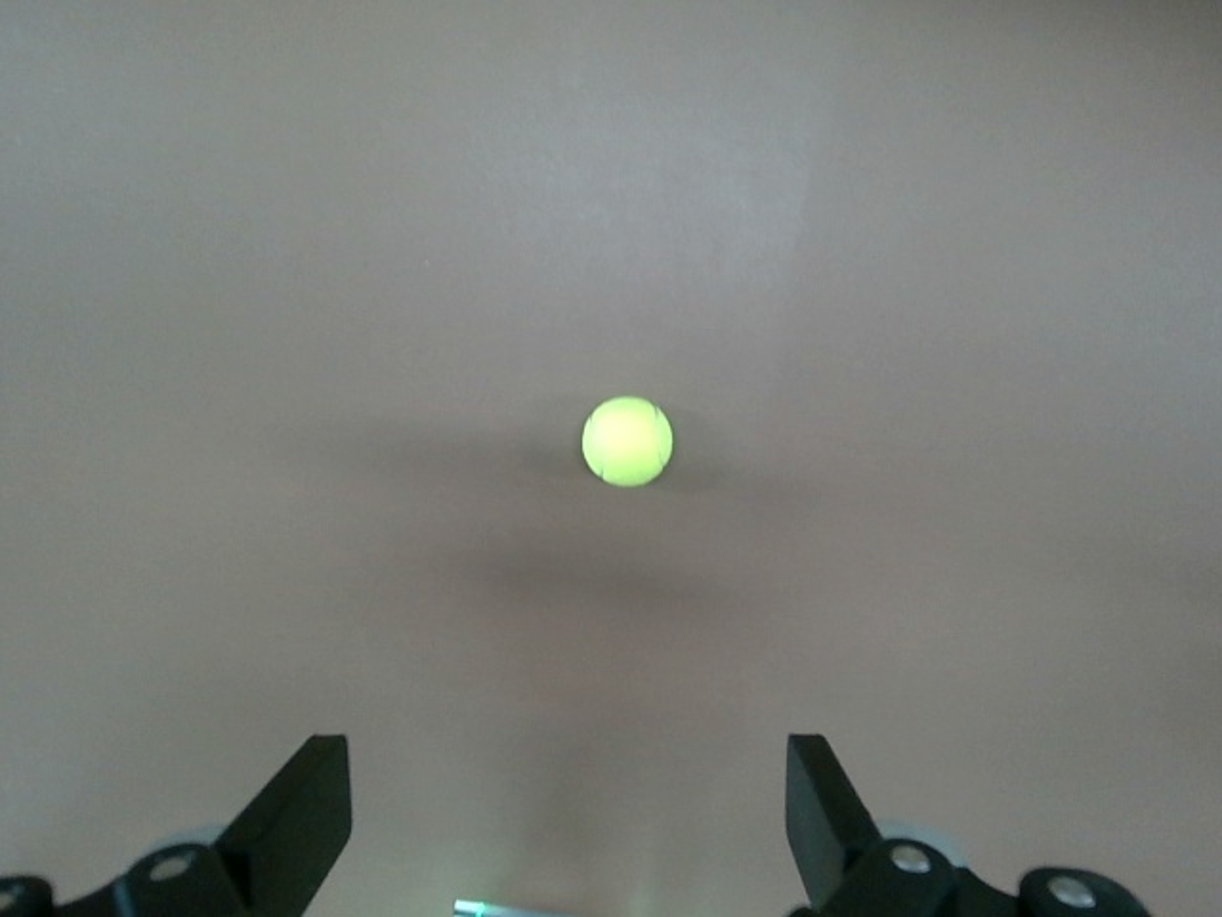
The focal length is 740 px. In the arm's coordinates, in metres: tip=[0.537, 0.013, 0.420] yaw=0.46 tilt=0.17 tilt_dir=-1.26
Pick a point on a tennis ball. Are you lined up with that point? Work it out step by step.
Tennis ball: at (625, 438)
Where the gripper would land: (614, 425)
Offset right in the image ~ 0.007 m
Offset up in the image ~ -0.009 m
Image right, in the arm's axes = (cos(yaw), sin(yaw)) = (cos(0.46), sin(0.46)) = (0.896, 0.444)
Image up, in the arm's axes = (-sin(yaw), cos(yaw)) = (-0.444, 0.896)
Move = offset right * image right + offset up * image up = 0.007 * (0.896, 0.444) + (-0.009) * (-0.444, 0.896) = (0.010, -0.005) m
Target = tip + move = (0.537, 0.013) + (0.010, -0.005) = (0.547, 0.008) m
Length of the move = sqrt(0.010**2 + (-0.005)**2) = 0.011 m
Lined up (within 0.02 m)? 0.011 < 0.02, so yes
